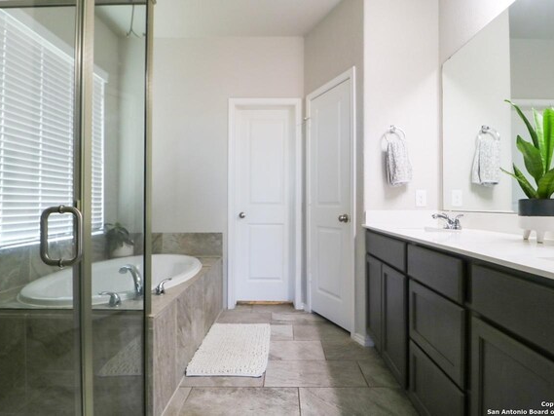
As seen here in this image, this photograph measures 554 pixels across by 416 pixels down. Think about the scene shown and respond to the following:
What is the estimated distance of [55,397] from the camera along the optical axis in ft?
3.38

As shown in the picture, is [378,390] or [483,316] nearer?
[483,316]

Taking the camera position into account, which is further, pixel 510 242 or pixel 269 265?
pixel 269 265

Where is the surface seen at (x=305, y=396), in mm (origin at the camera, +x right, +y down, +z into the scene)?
(152, 995, 1412)

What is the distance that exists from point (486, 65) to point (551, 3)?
373 millimetres

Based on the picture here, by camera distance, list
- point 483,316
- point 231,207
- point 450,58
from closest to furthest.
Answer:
point 483,316 < point 450,58 < point 231,207

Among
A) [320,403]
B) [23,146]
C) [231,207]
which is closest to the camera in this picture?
[23,146]

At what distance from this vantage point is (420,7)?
1991mm

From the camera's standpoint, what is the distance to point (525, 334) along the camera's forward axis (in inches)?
25.8

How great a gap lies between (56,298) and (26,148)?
0.64 metres

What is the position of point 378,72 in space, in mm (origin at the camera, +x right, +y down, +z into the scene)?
(758, -1009, 1981)

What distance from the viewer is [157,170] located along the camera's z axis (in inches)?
108

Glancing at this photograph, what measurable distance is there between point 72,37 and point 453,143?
217 centimetres

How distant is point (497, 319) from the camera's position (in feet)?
2.47

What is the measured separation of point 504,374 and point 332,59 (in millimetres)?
2341

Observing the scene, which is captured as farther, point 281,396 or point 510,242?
point 281,396

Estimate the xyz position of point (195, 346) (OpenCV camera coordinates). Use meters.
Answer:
(-0.54, 0.93, 1.80)

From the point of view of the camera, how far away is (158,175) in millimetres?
2729

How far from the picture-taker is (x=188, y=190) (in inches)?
107

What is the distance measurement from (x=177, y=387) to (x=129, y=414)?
0.35m

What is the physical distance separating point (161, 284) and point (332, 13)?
2514mm

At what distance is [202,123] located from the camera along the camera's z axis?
2.73m

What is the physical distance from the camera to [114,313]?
1153 mm
